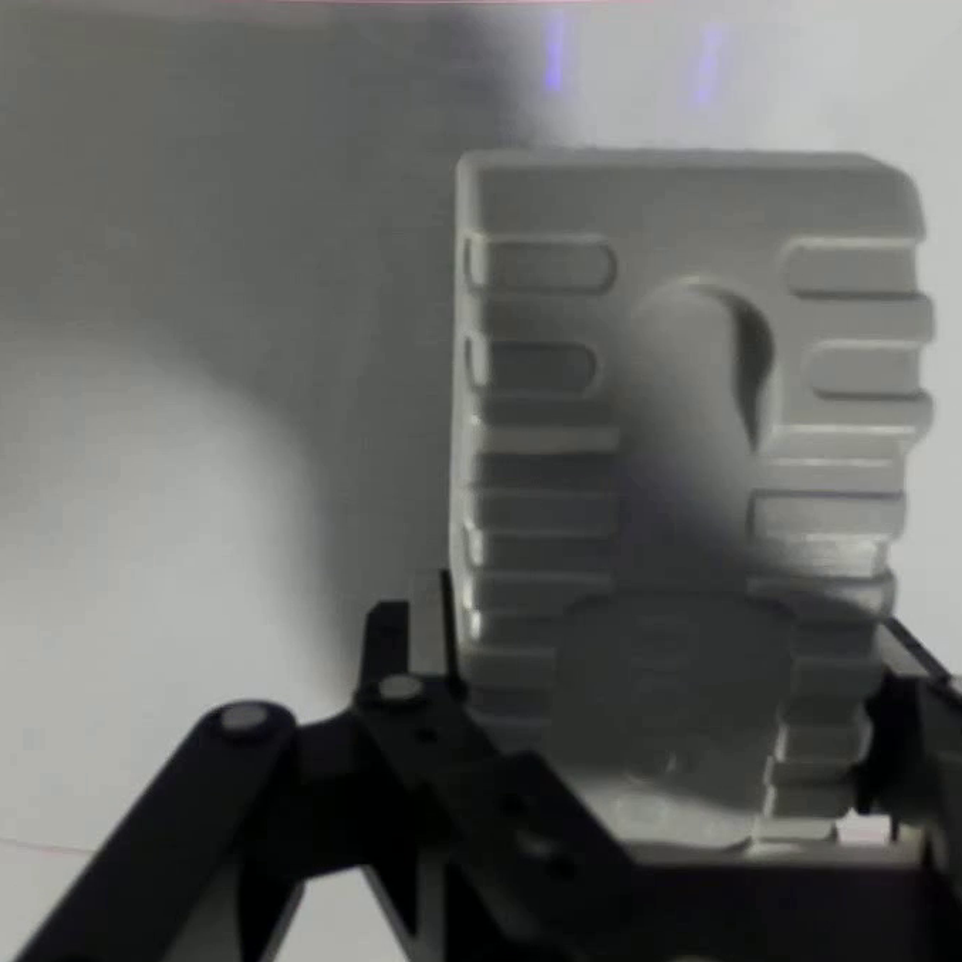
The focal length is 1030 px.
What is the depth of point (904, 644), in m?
0.143
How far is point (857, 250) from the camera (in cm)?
11.6
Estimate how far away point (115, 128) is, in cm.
21.5
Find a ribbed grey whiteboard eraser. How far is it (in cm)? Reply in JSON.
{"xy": [692, 310], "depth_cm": 11.8}
